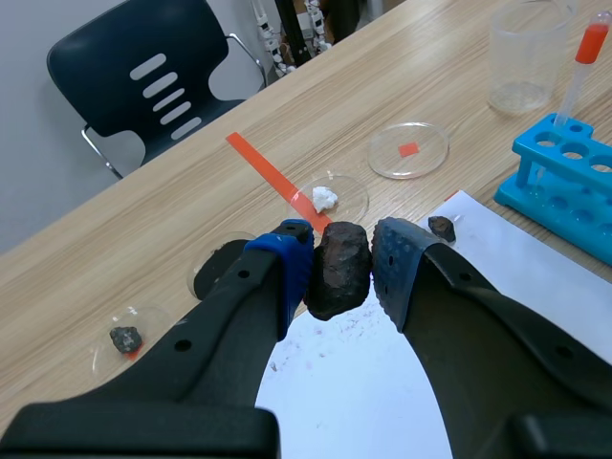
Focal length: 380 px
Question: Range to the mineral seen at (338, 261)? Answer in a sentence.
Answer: It's roughly 136 mm from the lens.

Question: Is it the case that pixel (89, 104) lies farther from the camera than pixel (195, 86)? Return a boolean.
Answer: False

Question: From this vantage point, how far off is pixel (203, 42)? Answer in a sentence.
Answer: I'd say 1020 mm.

